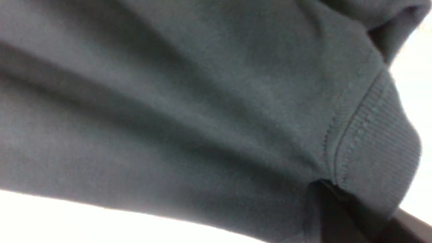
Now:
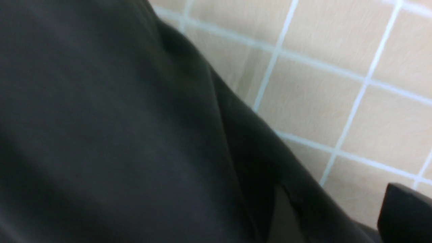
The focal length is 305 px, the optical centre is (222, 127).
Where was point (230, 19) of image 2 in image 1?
out of view
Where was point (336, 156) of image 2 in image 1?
out of view
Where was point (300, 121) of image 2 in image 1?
out of view
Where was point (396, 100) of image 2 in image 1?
out of view
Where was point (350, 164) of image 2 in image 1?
out of view
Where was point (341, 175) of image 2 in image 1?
out of view
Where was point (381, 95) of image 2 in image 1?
out of view
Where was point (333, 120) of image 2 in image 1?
out of view
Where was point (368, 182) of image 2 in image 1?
out of view
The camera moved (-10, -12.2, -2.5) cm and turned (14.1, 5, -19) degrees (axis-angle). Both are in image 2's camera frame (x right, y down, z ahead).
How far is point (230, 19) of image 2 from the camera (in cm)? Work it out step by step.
Same point in image 1: out of view, so can't triangulate
Estimated depth ≈ 14.1 cm
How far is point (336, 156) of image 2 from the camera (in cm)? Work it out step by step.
Same point in image 1: out of view, so can't triangulate
Estimated depth ≈ 15.1 cm
